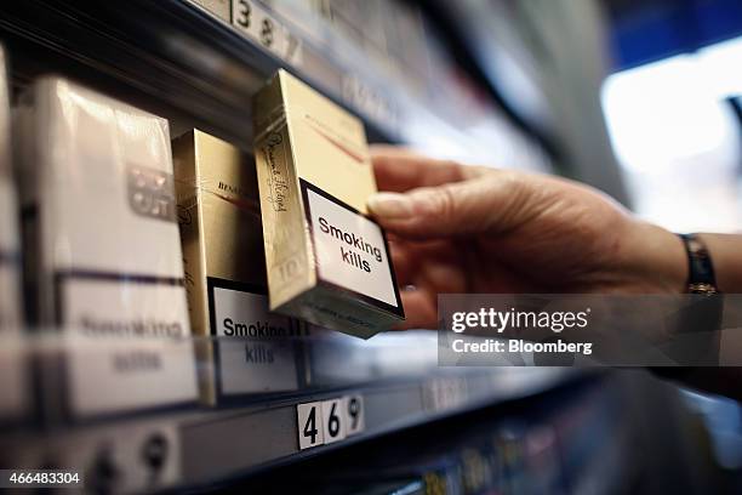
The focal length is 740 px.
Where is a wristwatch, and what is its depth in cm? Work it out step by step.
Pixel: (698, 266)
Edge pixels: (690, 234), (706, 292)
Apparent size = sqrt((706 - 690)^2 + (292 - 234)^2) = 60 px
Real size: about 2.7 cm
Depth = focal length * real size / apparent size = 740 * 2.7 / 60 = 33.3 cm
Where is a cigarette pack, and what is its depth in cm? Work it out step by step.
Pixel: (106, 250)
Edge pixels: (72, 83), (135, 408)
Apparent size = sqrt((135 - 72)^2 + (408 - 83)^2) = 331 px
Real size: about 8.5 cm
Depth = focal length * real size / apparent size = 740 * 8.5 / 331 = 19.0 cm
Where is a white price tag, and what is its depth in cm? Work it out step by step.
Pixel: (330, 420)
Edge pixels: (298, 431), (363, 409)
Apparent size = sqrt((363 - 298)^2 + (431 - 409)^2) = 69 px
Real size: about 2.4 cm
Depth = focal length * real size / apparent size = 740 * 2.4 / 69 = 25.7 cm
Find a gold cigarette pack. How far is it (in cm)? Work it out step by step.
Pixel: (230, 273)
Edge pixels: (197, 130), (255, 392)
Apparent size = sqrt((255 - 197)^2 + (392 - 130)^2) = 268 px
Real size: about 8.6 cm
Depth = focal length * real size / apparent size = 740 * 8.6 / 268 = 23.7 cm
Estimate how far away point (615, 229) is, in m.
0.34
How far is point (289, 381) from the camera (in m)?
0.24
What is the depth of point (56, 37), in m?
0.24
